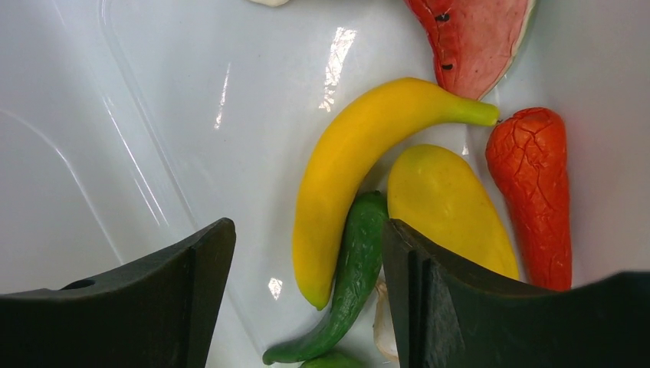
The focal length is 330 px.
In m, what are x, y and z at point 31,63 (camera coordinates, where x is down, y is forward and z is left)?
(-0.083, 0.220, 0.197)

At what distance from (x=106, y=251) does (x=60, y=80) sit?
126 mm

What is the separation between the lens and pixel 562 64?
0.508ft

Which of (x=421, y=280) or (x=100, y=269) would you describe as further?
(x=100, y=269)

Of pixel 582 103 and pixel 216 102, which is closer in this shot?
pixel 582 103

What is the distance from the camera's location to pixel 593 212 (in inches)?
6.71

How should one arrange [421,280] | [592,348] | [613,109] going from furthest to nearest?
[613,109]
[421,280]
[592,348]

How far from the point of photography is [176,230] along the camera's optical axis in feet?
0.786

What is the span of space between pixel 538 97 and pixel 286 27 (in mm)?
144

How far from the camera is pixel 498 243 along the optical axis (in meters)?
0.164

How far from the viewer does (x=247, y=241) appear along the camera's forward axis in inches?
9.23

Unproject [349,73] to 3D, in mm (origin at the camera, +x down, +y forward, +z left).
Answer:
(-67, 196, -14)

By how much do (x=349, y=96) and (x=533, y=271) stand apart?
151 mm

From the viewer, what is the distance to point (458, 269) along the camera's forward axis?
85 millimetres

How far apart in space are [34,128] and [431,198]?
0.894 ft

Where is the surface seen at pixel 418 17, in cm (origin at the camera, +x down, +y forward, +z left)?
(-8.4, 16.3, -4.6)

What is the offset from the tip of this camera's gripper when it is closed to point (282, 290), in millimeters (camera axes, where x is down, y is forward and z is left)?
(58, 93, 23)

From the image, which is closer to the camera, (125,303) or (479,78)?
(125,303)

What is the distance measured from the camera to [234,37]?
0.652 ft

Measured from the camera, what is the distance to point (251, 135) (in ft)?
0.701

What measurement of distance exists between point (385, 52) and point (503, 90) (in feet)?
0.226

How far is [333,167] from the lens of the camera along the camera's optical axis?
182mm

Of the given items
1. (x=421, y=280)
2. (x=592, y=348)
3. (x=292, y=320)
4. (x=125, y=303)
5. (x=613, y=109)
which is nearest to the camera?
(x=592, y=348)

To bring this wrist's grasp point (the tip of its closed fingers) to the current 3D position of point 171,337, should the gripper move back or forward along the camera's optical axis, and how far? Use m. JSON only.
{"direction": "back", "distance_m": 0.061}

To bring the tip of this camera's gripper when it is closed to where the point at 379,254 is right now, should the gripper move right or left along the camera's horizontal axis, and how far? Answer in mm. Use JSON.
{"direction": "right", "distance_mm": 40}

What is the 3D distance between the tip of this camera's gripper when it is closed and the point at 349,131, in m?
0.058

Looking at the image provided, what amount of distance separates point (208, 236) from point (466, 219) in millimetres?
116
